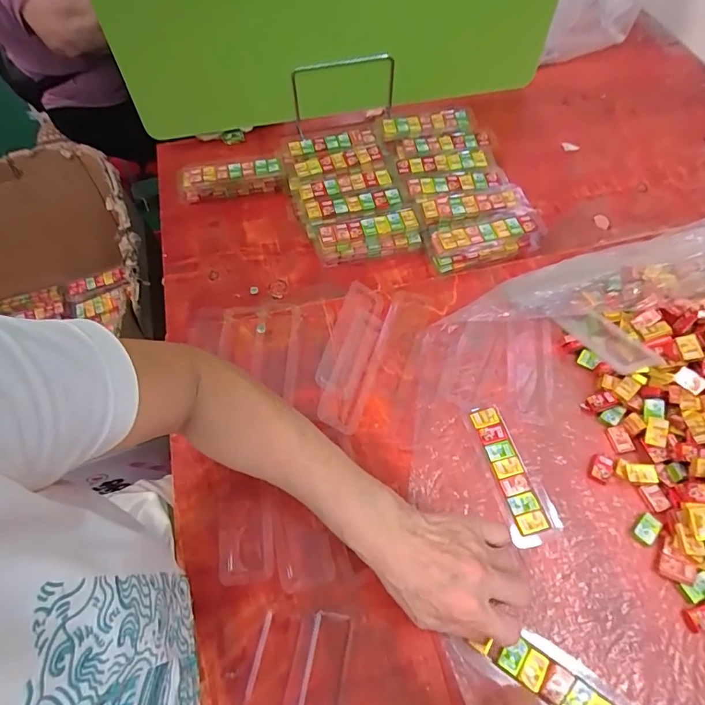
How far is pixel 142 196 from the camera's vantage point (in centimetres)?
153.2

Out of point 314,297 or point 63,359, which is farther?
point 314,297

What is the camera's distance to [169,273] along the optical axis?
58.6 centimetres

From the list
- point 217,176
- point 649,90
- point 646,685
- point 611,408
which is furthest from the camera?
point 649,90

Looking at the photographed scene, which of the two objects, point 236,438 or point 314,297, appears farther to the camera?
point 314,297

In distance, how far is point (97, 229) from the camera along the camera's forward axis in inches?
33.99

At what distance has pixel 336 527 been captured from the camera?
0.36 metres

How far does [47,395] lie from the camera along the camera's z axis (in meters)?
0.24

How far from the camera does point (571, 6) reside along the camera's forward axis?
768 mm

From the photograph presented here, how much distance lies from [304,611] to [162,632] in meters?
0.13

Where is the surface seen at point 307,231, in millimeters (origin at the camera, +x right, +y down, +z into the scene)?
(-57, -155, 594)

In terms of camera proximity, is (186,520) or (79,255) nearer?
(186,520)

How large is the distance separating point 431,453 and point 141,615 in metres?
0.28

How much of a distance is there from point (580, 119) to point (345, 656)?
0.81 m

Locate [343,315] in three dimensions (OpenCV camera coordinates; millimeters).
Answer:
(-10, -41, 514)

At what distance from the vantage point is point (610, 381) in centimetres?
47.7

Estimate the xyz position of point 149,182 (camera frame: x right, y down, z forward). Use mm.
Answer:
(-653, -549, 1490)

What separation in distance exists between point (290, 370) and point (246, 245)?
0.20 meters

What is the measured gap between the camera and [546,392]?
1.600ft

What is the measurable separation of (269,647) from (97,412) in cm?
24.5

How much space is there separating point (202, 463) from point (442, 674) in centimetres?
27.7

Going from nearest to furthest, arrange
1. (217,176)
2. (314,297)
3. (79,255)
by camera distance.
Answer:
(314,297)
(217,176)
(79,255)

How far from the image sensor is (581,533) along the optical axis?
1.362ft
